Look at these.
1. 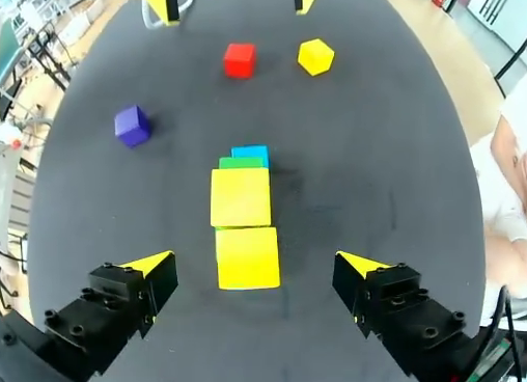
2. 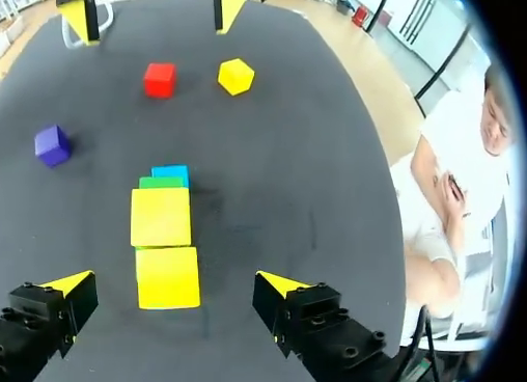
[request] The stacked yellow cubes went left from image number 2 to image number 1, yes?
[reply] No.
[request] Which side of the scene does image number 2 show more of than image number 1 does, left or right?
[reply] Right.
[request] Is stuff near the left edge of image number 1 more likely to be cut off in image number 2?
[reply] Yes.
